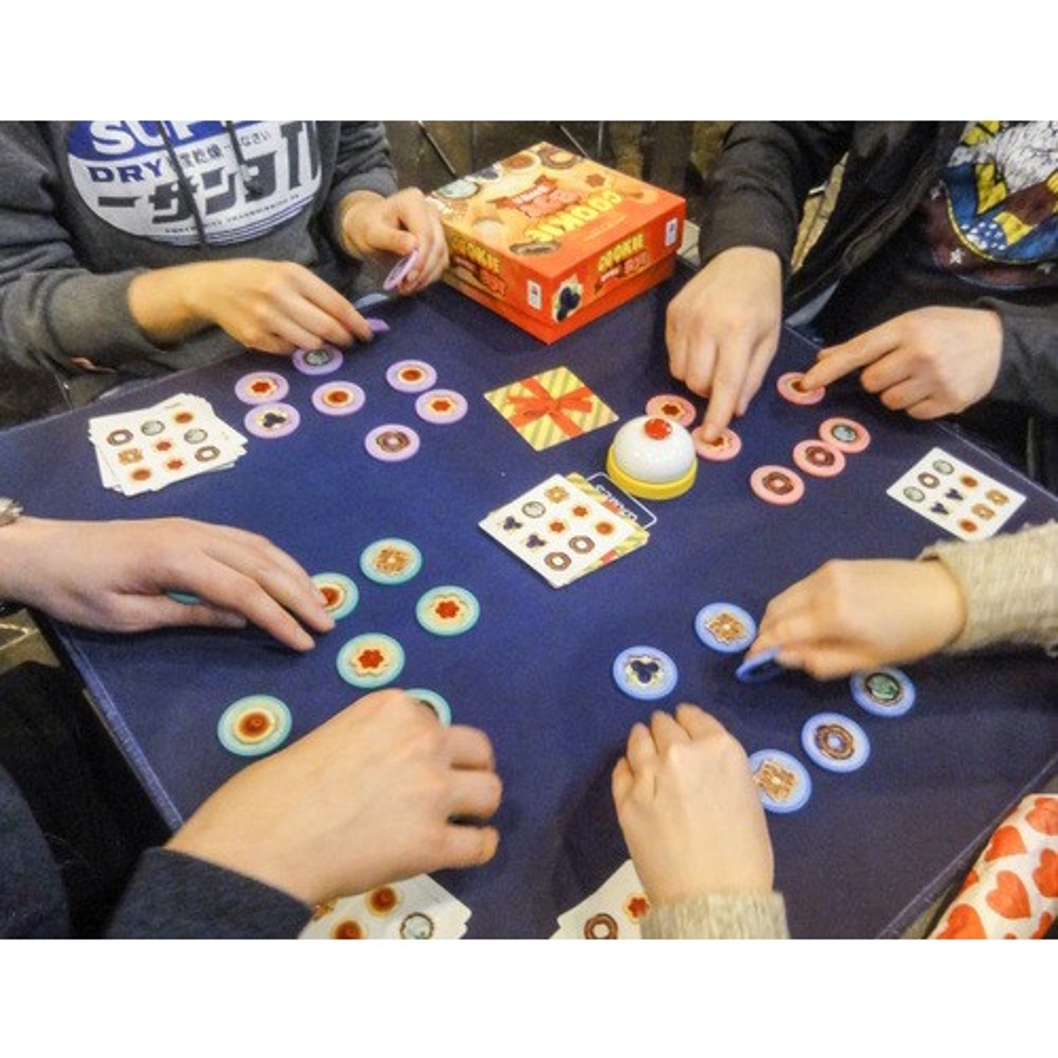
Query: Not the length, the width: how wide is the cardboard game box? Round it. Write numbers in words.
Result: twenty-one centimetres
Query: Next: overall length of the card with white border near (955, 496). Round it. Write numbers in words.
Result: nine centimetres
